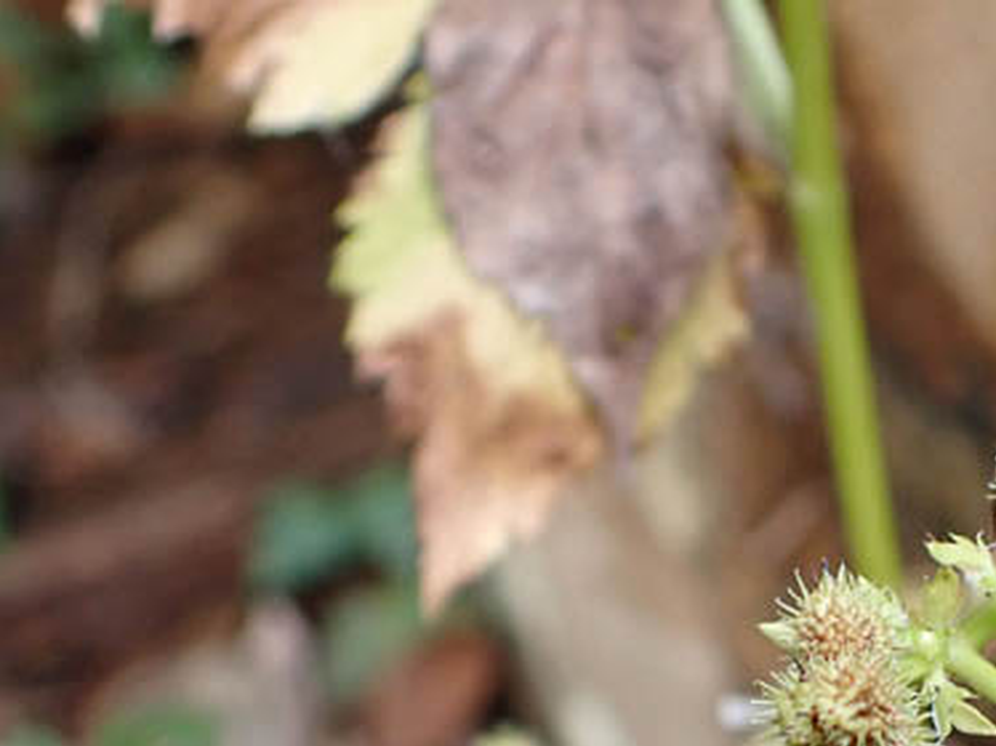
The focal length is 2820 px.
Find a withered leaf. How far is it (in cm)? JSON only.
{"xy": [456, 369], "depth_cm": 9.8}
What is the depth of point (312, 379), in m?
0.22
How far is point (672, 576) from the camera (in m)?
0.16
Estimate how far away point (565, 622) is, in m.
0.17
